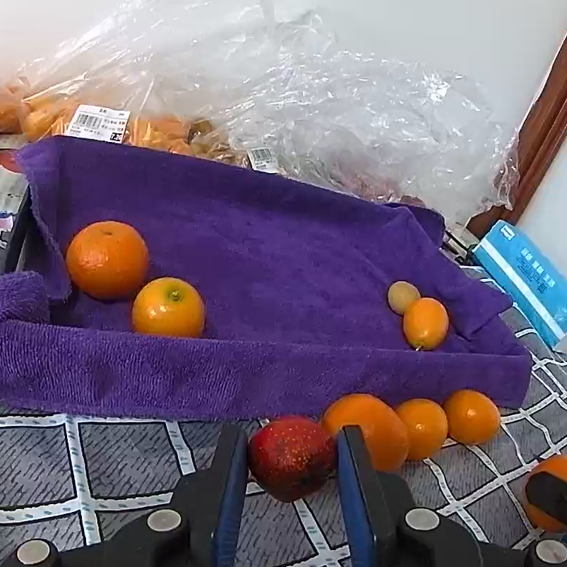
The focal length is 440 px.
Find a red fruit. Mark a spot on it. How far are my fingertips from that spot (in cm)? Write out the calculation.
Where the fingertips would meet: at (289, 440), depth ≈ 13.1 cm
Red fruit: at (291, 456), depth ≈ 10.8 cm
Ahead = object depth − fingertip depth = 10.8 − 13.1 = -2.3 cm
Right of the fingertips ≈ 0.1 cm
Down from the fingertips ≈ -0.2 cm
Total distance = √(ahead² + right² + down²) = √((-2.3)² + 0.1² + (-0.2)²) = 2.3 cm
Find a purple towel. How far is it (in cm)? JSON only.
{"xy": [291, 268], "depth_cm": 30.2}
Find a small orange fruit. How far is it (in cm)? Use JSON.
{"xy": [107, 255], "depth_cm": 18.8}
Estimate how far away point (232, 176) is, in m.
0.325
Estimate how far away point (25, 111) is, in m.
0.302
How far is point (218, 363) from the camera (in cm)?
16.4
